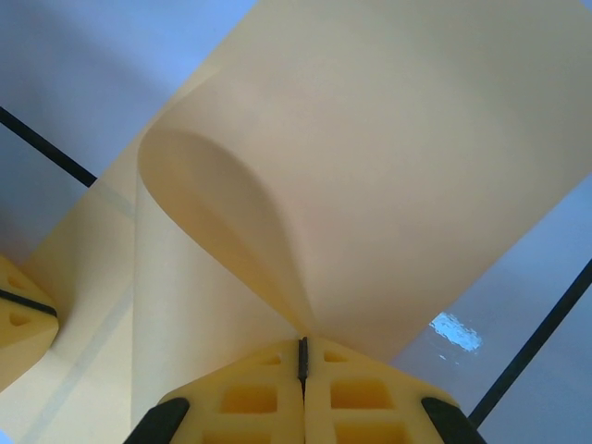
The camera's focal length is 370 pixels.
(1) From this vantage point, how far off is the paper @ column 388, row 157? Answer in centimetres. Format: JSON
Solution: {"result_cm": 10.0}
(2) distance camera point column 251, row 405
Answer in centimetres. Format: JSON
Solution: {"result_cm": 7.1}
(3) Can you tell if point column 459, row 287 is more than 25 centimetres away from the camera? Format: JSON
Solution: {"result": false}
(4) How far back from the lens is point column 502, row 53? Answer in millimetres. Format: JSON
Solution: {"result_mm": 97}
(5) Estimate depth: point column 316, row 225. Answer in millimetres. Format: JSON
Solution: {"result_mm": 102}
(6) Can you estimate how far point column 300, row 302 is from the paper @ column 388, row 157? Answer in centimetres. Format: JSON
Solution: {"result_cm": 4.7}
